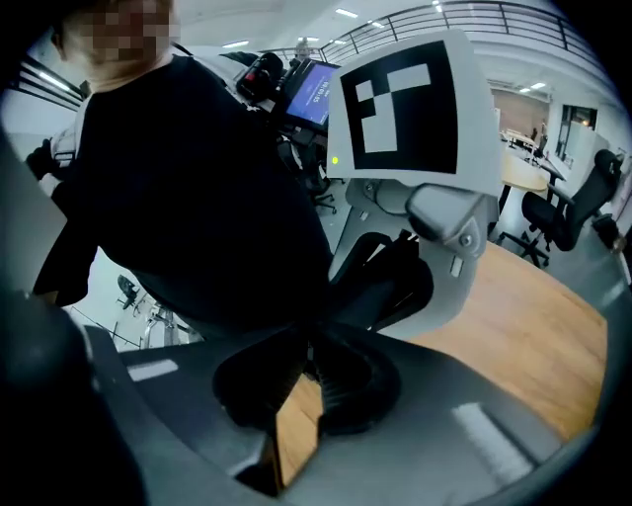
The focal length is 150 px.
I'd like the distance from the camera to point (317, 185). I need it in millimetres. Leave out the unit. 1799
